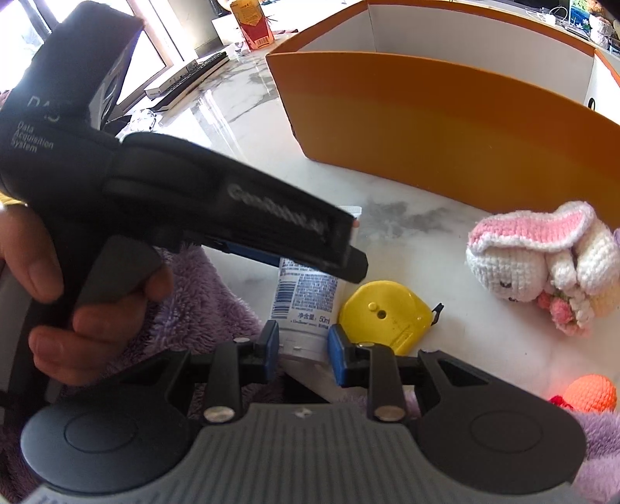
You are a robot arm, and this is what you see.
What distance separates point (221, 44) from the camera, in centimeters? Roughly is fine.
Its depth is about 210 centimeters.

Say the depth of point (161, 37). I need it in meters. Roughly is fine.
It's 1.80 meters away.

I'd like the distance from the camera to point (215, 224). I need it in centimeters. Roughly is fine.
8 centimeters, roughly.

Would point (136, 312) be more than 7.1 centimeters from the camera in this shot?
Yes.

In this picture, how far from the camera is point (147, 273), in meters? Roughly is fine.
0.11 meters.

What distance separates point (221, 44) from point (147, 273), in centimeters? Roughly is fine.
approx 295 centimeters

